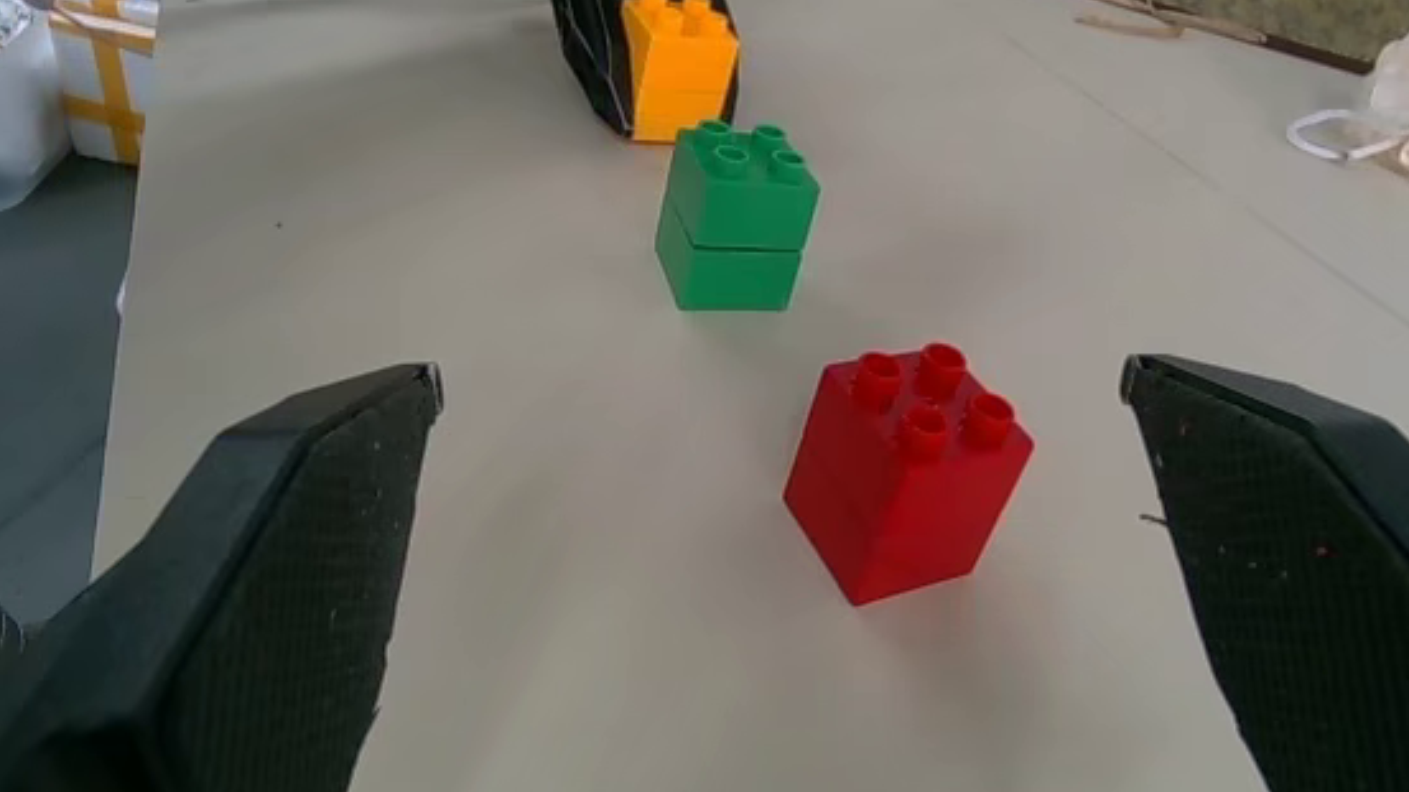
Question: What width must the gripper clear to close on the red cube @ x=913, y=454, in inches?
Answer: Close to 1.9 inches.

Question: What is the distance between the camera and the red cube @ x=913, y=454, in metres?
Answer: 0.178 metres.

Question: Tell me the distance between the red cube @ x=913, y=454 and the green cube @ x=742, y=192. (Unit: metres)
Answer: Roughly 0.095 metres.

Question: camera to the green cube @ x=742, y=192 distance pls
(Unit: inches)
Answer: Maybe 9.8 inches.

